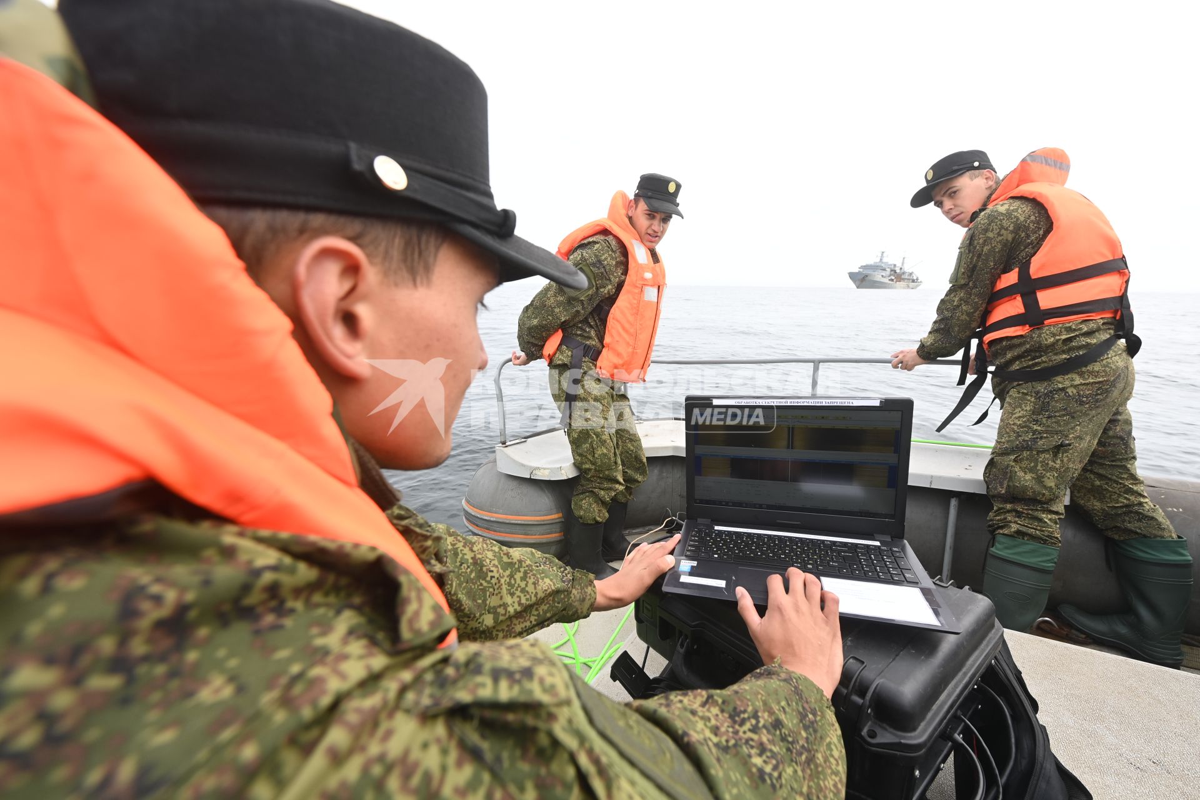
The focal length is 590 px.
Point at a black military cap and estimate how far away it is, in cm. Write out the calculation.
Position in the image: (948, 172)
Edge pixels: (909, 202), (983, 151)
Apparent size = √((983 - 909)² + (202 - 151)²) = 90 px
True size ≈ 26.3 cm
Distance = focal length × true size / apparent size = 590 × 26.3 / 90 = 172.4 cm
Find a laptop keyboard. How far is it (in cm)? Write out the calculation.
Position in the image: (802, 553)
Edge pixels: (689, 541), (915, 572)
Apparent size = √((915 - 689)² + (572 - 541)²) = 228 px
True size ≈ 39.0 cm
Distance = focal length × true size / apparent size = 590 × 39.0 / 228 = 100.9 cm
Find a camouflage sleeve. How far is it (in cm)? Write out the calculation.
Position in the image: (495, 580)
Edge pixels: (388, 516), (582, 617)
Apparent size = √((582 - 388)² + (617 - 516)²) = 219 px
True size ≈ 30.8 cm
Distance = focal length × true size / apparent size = 590 × 30.8 / 219 = 83.0 cm
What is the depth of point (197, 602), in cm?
40.5
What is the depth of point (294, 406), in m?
0.468
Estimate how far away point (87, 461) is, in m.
0.389
